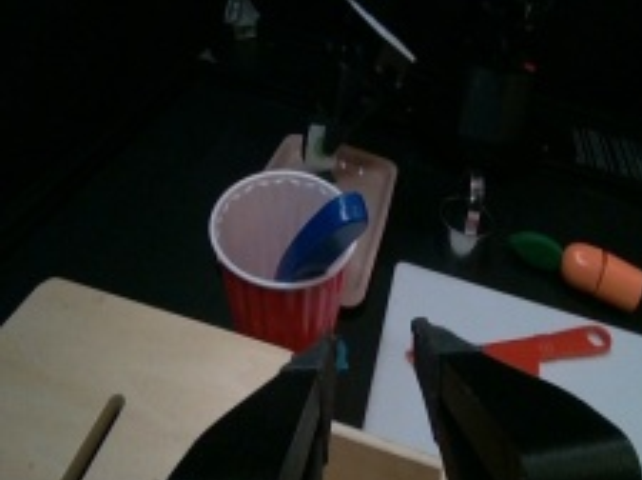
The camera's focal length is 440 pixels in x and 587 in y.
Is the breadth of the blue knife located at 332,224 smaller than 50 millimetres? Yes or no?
Yes
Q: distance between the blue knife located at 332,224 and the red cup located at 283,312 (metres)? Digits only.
0.064
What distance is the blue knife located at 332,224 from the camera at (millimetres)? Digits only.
214
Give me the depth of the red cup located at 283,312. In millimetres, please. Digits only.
257
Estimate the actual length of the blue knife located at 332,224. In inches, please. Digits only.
2.5
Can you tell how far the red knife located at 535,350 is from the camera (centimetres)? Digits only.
36.3
